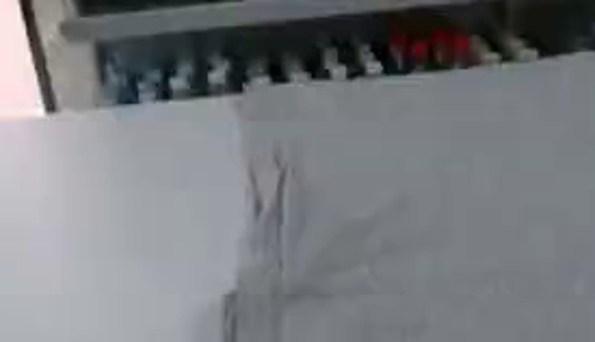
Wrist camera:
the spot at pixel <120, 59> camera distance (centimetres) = 147.2
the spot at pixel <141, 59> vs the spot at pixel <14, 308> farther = spot at pixel <141, 59>
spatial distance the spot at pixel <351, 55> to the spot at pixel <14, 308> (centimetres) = 118.5
